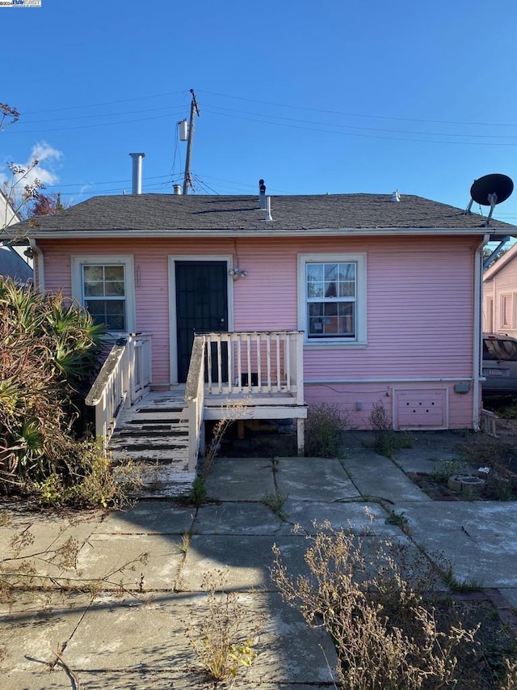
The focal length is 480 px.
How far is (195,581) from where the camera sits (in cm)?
343

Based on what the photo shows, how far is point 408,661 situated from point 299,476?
3.30 meters

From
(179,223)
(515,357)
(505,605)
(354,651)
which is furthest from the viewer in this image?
(515,357)

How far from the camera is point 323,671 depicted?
2.53 metres

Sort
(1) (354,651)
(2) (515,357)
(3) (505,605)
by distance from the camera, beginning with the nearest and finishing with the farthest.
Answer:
(1) (354,651) → (3) (505,605) → (2) (515,357)

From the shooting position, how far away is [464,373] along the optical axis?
855 centimetres

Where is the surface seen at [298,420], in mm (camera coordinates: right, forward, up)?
(569, 6852, -1069)

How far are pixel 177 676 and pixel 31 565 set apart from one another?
5.69ft

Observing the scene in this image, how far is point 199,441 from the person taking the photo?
250 inches

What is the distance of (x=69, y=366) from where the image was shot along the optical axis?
5977mm

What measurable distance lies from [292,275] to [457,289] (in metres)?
2.96

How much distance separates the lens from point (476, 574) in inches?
140

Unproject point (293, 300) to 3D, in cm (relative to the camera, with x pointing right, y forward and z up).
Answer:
(62, 845, 78)

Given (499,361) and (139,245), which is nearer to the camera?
(139,245)

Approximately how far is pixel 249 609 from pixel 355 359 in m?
5.91

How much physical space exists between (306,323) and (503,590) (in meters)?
5.65

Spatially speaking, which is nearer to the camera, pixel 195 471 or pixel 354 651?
pixel 354 651

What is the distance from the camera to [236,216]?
891cm

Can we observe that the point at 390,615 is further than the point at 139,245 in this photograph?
No

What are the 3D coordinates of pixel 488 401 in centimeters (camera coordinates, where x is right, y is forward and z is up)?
(490, 1027, -121)

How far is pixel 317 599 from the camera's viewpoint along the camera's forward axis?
283cm

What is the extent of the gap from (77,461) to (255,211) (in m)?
5.95

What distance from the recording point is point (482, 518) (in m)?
4.64
